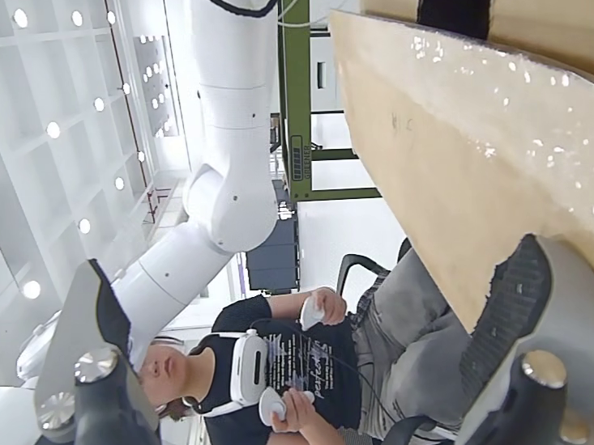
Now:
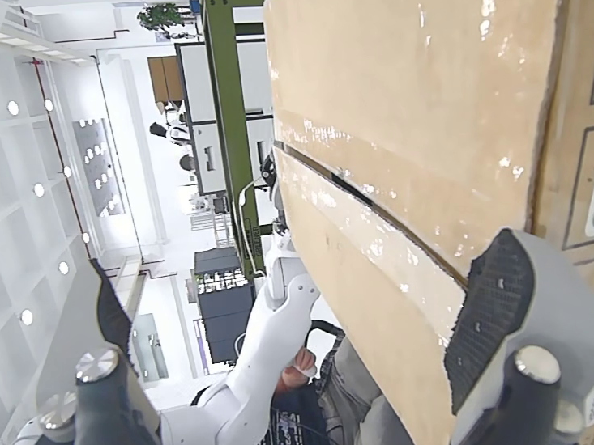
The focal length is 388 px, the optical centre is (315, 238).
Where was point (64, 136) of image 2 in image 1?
[125, 51]
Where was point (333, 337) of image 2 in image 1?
[374, 276]
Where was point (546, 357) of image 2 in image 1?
on the gripper
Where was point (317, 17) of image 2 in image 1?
out of view
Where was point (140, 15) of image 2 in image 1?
out of view
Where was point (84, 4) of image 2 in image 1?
out of view
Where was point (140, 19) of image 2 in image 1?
out of view
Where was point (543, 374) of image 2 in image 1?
on the gripper
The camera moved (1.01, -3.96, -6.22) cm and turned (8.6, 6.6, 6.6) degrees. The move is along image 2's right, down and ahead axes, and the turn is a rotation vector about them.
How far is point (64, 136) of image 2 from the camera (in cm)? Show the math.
Match in image 1: (125, 51)
Lens distortion: small
Without the rotation = (125, 51) rotated by (-8.6, -6.6, -6.6) degrees = (61, 134)
Shift in x = 61 − 64 = -3 px, too small to triangulate
Depth ≈ 675.6 cm
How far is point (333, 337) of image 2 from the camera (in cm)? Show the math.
Match in image 1: (374, 276)
Lens distortion: small
Without the rotation = (374, 276) rotated by (-8.6, -6.6, -6.6) degrees = (337, 331)
Shift in y = 331 − 337 = -6 px, too small to triangulate
Depth ≈ 121.9 cm
